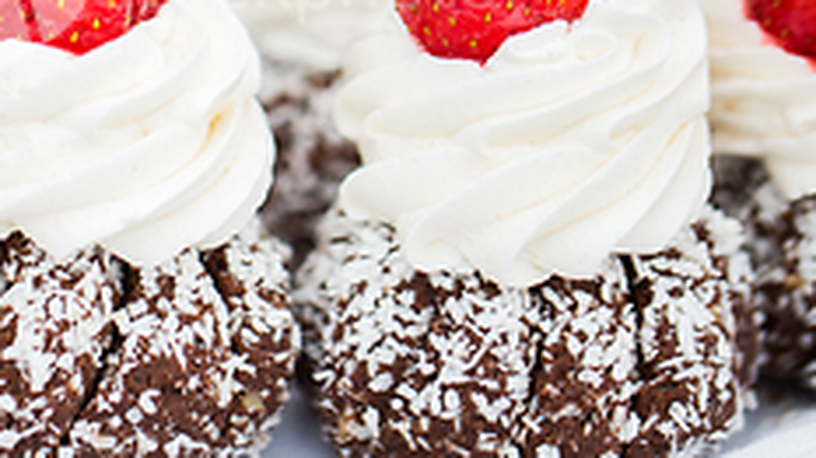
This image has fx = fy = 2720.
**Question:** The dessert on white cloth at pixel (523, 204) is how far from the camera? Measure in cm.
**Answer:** approx. 30.8 centimeters

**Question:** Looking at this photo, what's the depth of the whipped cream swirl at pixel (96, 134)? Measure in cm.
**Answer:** approx. 30.8 centimeters

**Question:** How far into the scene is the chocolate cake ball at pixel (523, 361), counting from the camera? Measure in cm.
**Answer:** approx. 30.7 centimeters

